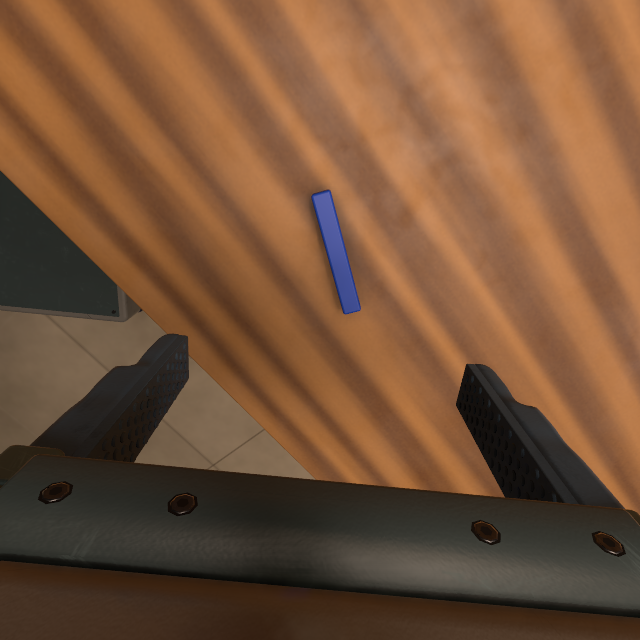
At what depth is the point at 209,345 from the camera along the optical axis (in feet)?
1.070

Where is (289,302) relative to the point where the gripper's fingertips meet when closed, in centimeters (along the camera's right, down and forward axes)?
(-2.6, -3.4, 14.9)

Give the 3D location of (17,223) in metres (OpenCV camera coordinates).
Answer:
(-0.705, -0.225, 0.931)

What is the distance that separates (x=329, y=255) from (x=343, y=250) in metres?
0.011

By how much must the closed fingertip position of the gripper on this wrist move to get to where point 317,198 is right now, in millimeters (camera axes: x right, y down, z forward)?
(-4, -103, 107)

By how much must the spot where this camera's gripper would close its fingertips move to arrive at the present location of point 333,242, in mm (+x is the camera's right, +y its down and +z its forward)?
(7, -75, 118)

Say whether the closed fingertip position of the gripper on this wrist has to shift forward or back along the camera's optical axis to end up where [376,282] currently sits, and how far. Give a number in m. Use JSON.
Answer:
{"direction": "forward", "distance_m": 0.142}

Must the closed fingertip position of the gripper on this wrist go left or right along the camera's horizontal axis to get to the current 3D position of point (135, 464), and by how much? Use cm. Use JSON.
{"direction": "left", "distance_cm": 3.6}

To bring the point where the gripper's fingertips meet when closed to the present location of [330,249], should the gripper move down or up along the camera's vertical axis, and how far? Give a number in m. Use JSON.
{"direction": "up", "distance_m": 0.071}

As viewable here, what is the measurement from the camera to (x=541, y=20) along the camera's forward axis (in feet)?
0.800

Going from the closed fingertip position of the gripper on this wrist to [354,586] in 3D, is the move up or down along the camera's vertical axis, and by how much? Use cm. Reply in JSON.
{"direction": "down", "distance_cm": 1.7}

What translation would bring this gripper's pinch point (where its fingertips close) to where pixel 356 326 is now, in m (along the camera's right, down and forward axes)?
(0.027, -0.016, 0.155)

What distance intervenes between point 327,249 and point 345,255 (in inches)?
0.53

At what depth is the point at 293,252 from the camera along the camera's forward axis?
0.976 feet

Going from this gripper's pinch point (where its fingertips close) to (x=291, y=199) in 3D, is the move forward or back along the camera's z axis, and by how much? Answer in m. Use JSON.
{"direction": "forward", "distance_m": 0.122}

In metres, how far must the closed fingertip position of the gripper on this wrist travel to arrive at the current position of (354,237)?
0.155

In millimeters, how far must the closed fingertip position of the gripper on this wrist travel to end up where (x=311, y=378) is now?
175

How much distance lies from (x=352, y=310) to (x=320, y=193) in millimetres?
87

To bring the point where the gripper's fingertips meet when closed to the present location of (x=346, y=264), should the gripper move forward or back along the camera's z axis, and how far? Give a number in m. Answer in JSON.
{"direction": "forward", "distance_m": 0.123}

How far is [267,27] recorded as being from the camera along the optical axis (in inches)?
9.76
